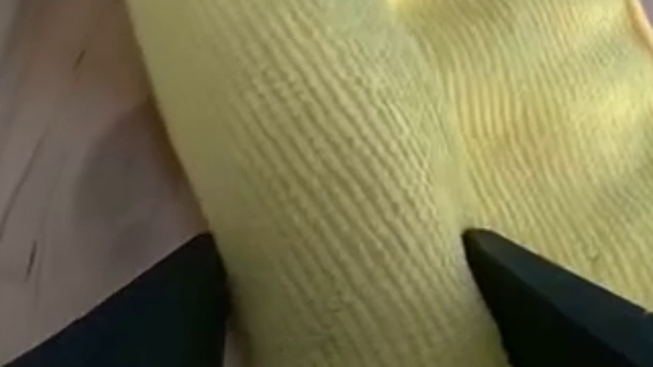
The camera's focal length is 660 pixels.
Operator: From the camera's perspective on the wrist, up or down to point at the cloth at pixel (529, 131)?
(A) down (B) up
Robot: (B) up
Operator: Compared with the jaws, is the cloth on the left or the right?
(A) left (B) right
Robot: (B) right
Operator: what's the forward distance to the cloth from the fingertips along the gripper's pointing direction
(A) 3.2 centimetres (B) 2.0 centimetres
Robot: (B) 2.0 centimetres
